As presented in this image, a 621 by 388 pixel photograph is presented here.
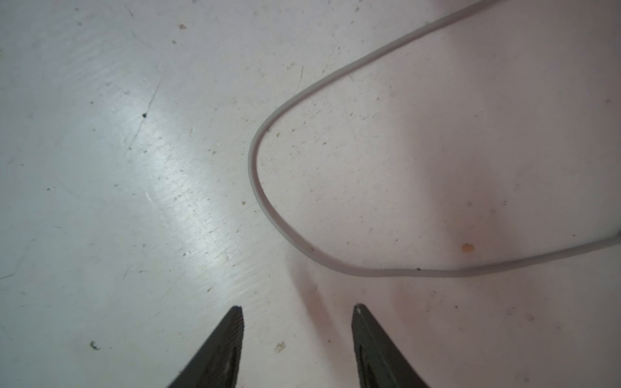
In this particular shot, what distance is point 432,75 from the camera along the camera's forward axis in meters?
0.13

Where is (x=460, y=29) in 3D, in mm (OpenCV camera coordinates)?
(98, -92, 131)

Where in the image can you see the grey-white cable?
[252,161]

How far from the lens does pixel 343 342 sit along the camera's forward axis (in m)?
0.14

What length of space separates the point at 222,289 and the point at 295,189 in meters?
0.08

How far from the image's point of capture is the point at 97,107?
0.13m

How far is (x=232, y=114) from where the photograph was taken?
13.3cm

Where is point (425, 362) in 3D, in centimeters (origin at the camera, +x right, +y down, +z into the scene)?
(8.6, 10.7, 14.5)

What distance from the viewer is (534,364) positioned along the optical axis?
0.480 ft

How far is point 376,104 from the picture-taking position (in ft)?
0.44

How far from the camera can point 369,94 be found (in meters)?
0.13

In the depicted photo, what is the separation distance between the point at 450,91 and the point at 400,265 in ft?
0.35

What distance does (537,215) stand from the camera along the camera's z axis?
0.14 meters

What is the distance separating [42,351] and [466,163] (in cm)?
29.8

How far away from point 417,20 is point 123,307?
249 mm
